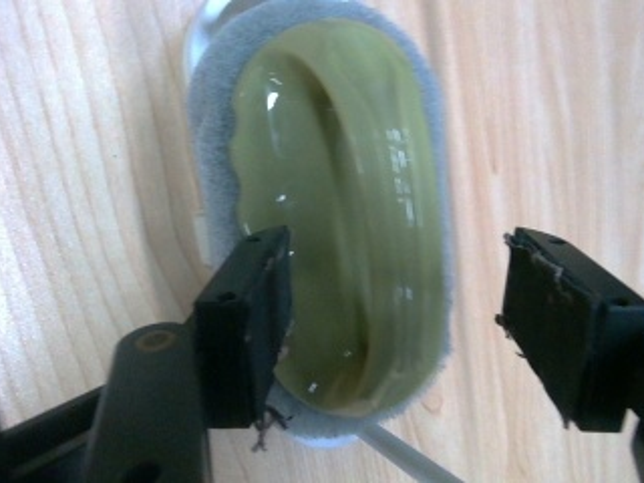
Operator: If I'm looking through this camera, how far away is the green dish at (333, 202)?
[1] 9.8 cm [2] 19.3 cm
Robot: [1] 9.8 cm
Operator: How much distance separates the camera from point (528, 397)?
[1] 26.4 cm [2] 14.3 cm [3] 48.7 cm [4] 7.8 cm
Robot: [1] 26.4 cm
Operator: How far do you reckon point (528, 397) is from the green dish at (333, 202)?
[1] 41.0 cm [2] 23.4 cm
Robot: [2] 23.4 cm
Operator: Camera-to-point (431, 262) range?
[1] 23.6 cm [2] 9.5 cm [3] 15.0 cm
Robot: [2] 9.5 cm
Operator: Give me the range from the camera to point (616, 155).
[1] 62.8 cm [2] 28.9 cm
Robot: [2] 28.9 cm
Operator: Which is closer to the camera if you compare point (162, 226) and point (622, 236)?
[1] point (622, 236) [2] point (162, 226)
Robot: [2] point (162, 226)
